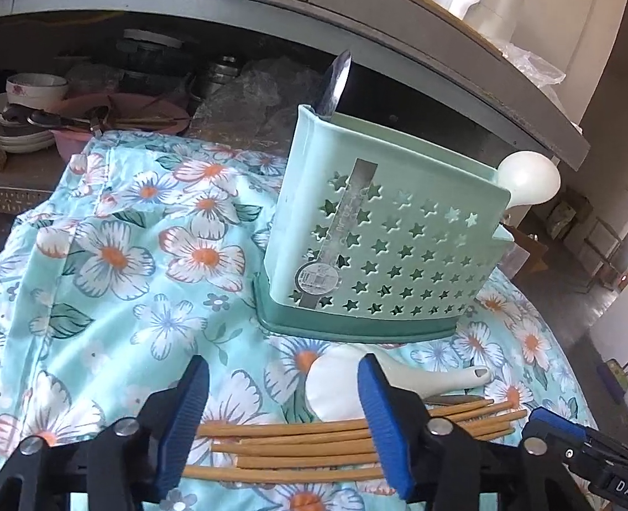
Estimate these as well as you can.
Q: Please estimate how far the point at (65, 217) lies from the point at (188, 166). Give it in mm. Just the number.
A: 132
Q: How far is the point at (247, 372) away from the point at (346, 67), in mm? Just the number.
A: 180
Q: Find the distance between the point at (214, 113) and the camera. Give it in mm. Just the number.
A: 516
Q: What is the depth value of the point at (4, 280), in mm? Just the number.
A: 160
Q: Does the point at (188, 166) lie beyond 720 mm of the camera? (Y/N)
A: N
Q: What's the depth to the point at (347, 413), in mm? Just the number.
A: 194
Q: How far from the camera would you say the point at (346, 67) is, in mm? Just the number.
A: 159
